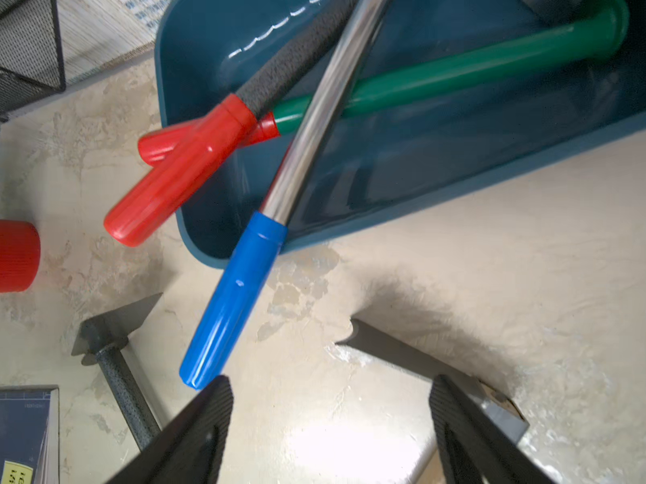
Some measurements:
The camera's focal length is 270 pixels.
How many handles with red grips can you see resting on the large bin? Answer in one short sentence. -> I can see two handles with red grips.
Which sits in front relative to the camera, the table @ column 556, row 284 or the storage box @ column 470, row 184? -> The storage box.
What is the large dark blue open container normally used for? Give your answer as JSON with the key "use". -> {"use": "holding and storing items"}
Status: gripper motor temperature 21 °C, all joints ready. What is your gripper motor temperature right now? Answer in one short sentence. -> My gripper motor temperature is 21 °C.
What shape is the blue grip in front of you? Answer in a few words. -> A long, rounded cylinder
